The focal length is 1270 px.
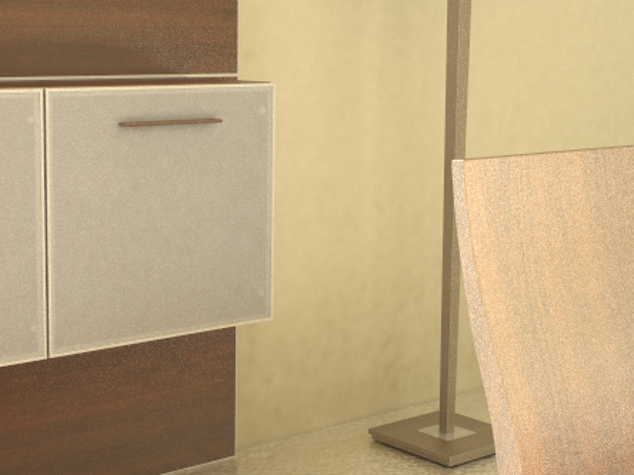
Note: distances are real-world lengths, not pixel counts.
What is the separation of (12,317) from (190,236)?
1.54 feet

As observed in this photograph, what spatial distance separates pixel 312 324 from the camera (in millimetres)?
3655

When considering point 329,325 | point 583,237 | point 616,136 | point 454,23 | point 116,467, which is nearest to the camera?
point 583,237

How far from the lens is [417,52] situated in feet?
12.5

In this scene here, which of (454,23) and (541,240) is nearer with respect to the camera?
(541,240)

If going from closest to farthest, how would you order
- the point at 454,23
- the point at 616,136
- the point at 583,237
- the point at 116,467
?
the point at 583,237, the point at 116,467, the point at 454,23, the point at 616,136

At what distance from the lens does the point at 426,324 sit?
3.98 metres

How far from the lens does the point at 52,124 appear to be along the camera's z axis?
257 centimetres

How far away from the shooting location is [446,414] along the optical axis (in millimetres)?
3602

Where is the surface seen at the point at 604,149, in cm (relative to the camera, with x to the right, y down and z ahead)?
(34, -11, 153)

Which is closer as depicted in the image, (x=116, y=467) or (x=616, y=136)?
(x=116, y=467)

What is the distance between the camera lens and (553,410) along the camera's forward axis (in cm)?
140

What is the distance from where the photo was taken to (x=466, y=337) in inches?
162

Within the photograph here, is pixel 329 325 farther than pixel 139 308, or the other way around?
pixel 329 325

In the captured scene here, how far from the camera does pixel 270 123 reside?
116 inches

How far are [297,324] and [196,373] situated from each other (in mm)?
394

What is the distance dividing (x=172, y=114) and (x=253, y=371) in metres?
1.01

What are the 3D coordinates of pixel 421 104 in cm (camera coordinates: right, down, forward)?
(32, -40, 384)

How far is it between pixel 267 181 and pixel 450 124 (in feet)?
2.35

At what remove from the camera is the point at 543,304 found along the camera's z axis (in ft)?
4.69

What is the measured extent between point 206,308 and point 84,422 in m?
0.49

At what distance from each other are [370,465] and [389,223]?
30.0 inches

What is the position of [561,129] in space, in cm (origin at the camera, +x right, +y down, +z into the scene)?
(82, -37, 430)
